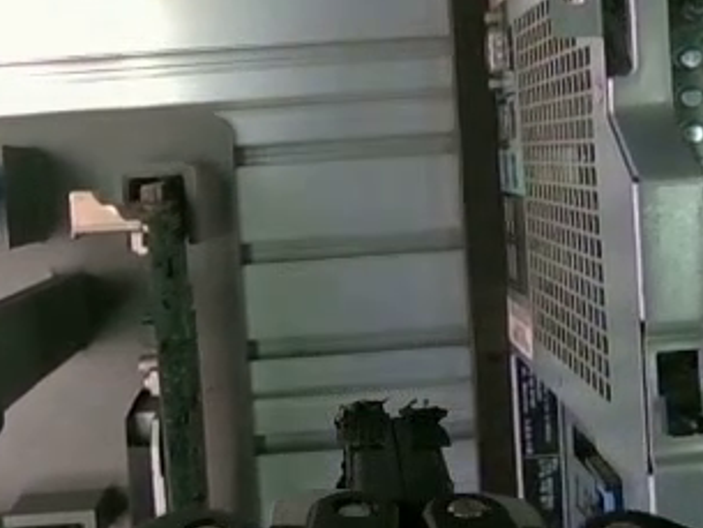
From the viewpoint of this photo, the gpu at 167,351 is 30 cm away.
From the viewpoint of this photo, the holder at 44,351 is 30 cm away.
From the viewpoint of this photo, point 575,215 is 26 cm away.
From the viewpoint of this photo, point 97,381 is 37 cm away.
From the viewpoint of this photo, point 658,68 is 22 cm away.
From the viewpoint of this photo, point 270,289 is 37 cm away.
